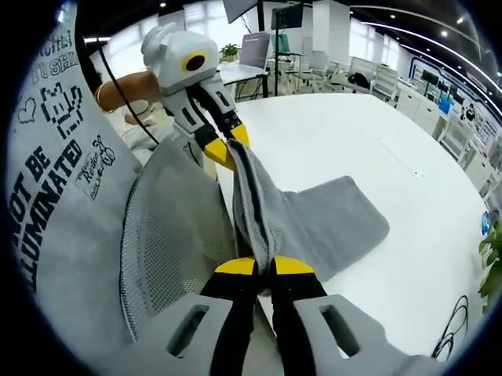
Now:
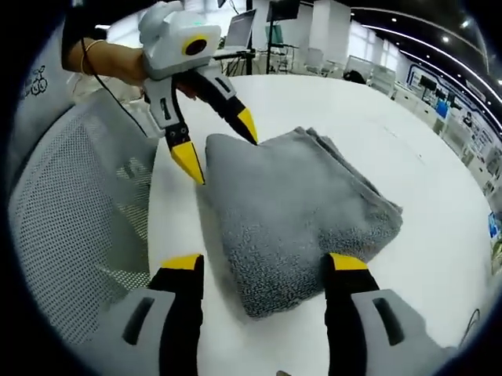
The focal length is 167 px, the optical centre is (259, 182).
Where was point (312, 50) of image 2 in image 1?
[316, 52]
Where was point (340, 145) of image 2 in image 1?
[353, 176]
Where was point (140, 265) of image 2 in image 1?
hidden
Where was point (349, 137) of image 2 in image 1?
[359, 168]
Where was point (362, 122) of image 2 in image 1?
[369, 149]
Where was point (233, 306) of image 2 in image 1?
hidden
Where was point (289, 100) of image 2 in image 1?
[312, 132]
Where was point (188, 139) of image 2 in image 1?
moved
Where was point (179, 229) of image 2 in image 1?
hidden
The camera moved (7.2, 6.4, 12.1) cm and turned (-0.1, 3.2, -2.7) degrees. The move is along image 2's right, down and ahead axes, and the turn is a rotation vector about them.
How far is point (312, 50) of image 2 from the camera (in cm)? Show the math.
Match in image 1: (316, 52)
Lens distortion: too large to triangulate
Estimated depth ~ 248.7 cm
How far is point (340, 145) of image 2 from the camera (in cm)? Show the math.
Match in image 1: (353, 176)
Lens distortion: too large to triangulate
Estimated depth ~ 27.3 cm
